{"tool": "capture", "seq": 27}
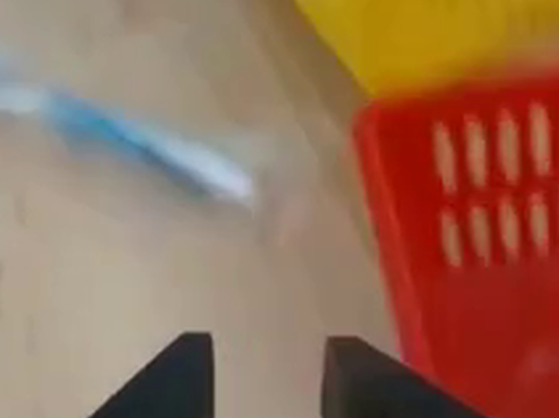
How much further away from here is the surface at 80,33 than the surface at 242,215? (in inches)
Approximately 2.9 inches
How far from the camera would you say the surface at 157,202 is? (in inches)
Approximately 10.1 inches
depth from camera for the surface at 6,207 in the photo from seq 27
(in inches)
Approximately 10.5 inches
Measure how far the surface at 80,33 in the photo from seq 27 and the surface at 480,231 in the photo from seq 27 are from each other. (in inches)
Approximately 7.1 inches
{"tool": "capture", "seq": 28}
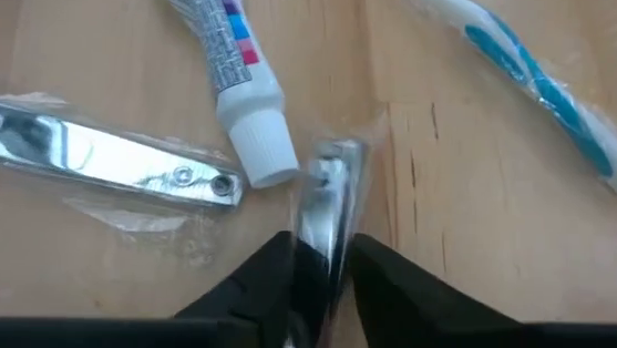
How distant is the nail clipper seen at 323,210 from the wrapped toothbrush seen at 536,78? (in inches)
Approximately 3.6 inches
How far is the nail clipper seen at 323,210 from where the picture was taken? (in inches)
Approximately 3.9 inches
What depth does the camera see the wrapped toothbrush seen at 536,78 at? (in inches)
Approximately 5.0 inches
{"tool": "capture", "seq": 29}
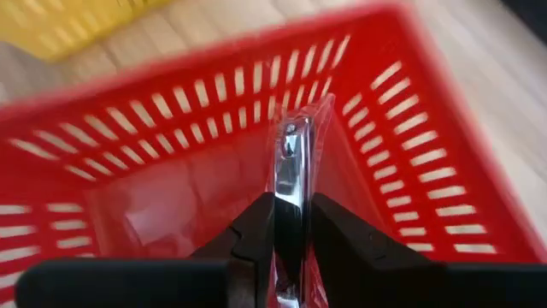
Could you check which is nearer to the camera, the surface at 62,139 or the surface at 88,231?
The surface at 62,139
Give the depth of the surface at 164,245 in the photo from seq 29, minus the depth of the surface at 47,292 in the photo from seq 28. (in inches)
1.1 inches
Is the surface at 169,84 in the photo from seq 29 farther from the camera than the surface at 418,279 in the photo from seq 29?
Yes
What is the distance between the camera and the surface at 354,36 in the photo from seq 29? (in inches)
Approximately 4.0 inches
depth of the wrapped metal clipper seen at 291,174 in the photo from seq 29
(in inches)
Approximately 4.0 inches
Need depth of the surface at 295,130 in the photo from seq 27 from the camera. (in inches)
Approximately 10.5 inches
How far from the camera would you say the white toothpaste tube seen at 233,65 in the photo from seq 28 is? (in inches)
Approximately 3.7 inches
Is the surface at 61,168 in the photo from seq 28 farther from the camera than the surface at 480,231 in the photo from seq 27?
No
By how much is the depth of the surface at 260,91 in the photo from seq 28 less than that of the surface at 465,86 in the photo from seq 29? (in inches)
2.5 inches
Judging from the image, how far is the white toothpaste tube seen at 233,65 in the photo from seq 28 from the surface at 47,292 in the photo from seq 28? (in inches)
Approximately 3.1 inches
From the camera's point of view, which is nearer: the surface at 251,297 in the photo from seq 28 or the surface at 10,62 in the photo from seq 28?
The surface at 251,297 in the photo from seq 28
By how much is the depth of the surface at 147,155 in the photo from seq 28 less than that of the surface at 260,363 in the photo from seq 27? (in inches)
4.5 inches
